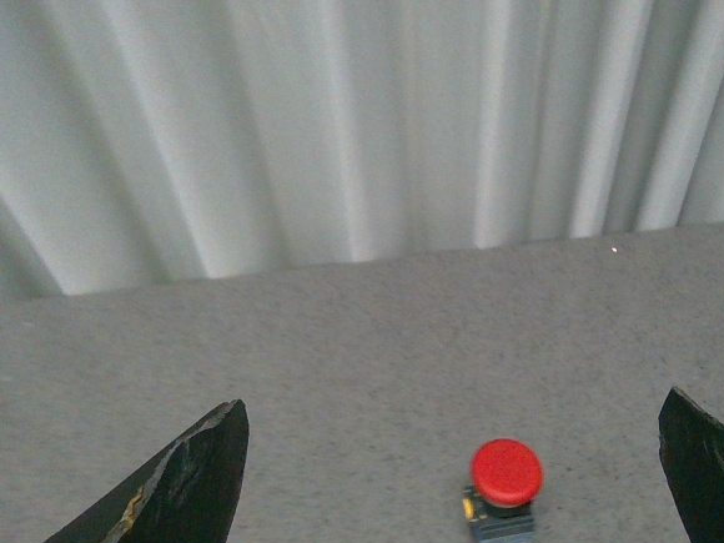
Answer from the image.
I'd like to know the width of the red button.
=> 37 millimeters
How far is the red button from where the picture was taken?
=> 263 millimeters
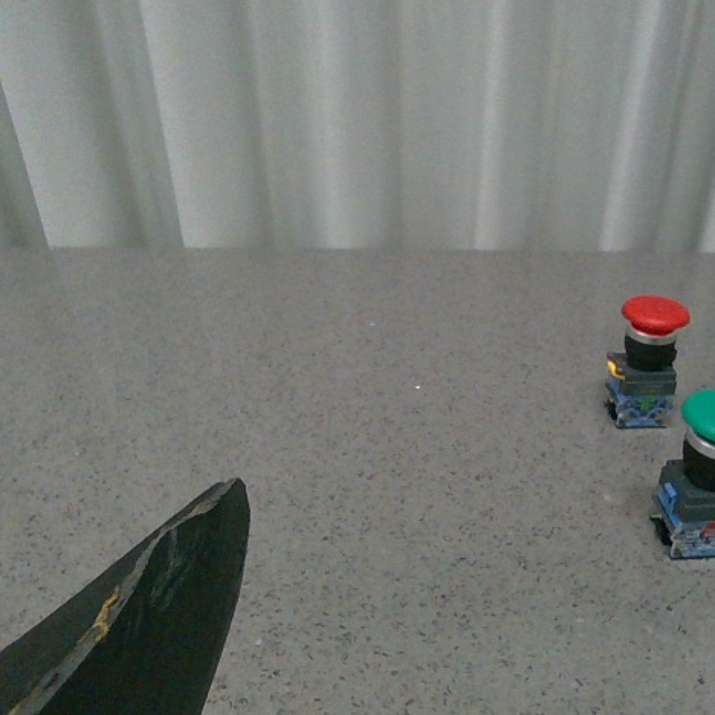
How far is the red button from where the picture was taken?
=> 345 millimeters
